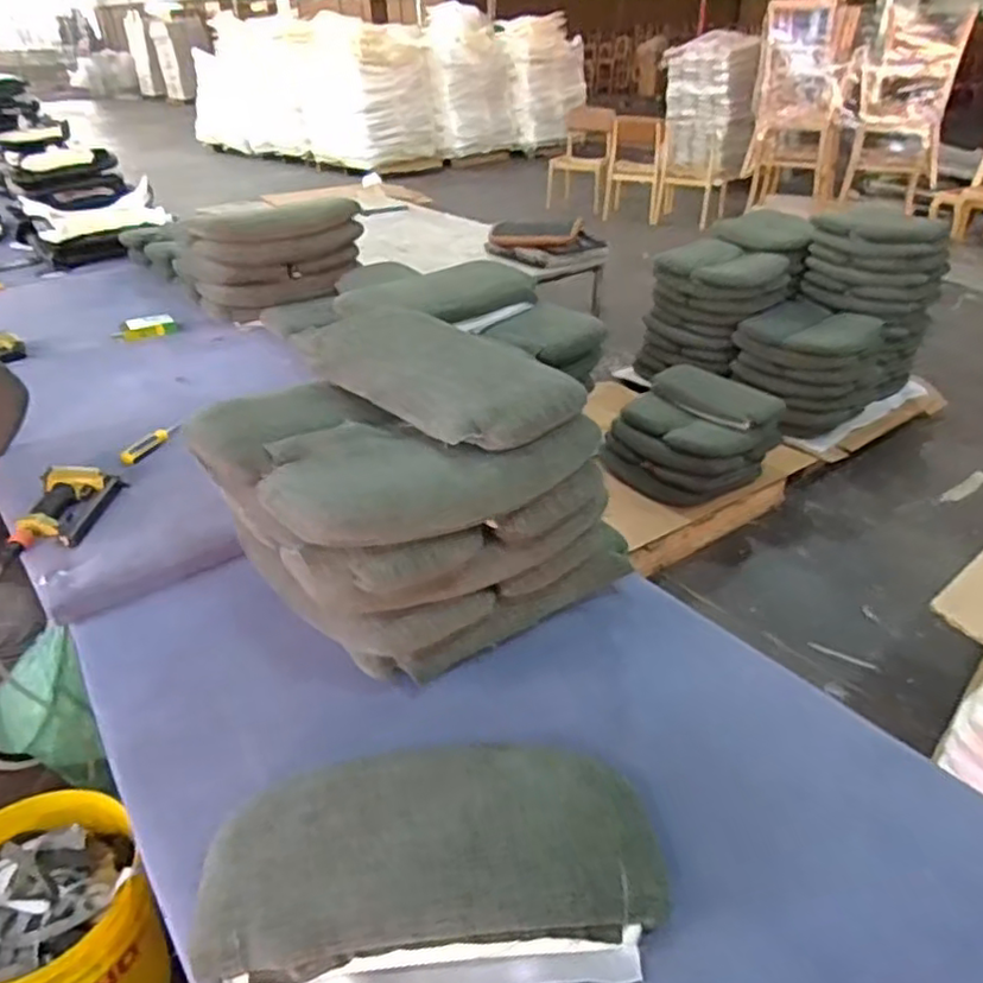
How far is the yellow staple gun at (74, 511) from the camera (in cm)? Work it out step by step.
Endpoints: (85, 466), (13, 555)
Physical size ≈ 19.3 cm
Size in the image = √((85 - 13)² + (555 - 466)²) = 114 px
Focal length ≈ 750 px
Depth = focal length × physical size / size in the image = 750 × 19.3 / 114 = 127.0 cm
